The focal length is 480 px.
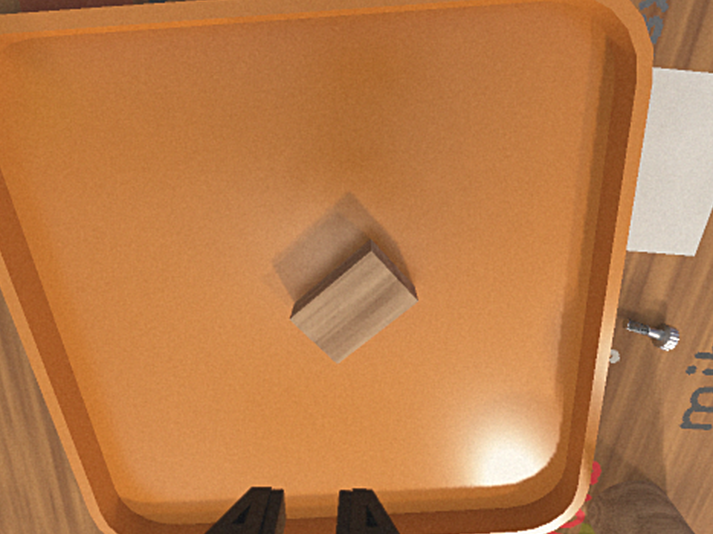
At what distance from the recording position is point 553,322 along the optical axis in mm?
178

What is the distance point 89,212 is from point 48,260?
2.5 centimetres

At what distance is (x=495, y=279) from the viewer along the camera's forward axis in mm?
172

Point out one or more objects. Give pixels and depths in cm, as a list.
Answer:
- block (353, 302): 16.1 cm
- bolt (657, 333): 17.5 cm
- tray (263, 185): 16.0 cm

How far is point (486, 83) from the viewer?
0.485ft

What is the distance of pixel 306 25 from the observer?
143mm

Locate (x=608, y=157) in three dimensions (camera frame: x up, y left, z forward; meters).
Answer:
(0.035, -0.082, 0.153)

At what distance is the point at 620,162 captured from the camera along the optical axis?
146 millimetres

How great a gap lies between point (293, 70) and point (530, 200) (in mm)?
88

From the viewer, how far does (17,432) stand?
204 mm

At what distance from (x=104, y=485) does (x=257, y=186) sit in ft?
0.48

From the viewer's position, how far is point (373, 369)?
186 mm

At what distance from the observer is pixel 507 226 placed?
16.4 cm

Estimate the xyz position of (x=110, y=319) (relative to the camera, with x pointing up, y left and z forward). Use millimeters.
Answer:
(-20, 92, 180)

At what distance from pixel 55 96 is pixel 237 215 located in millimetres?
65
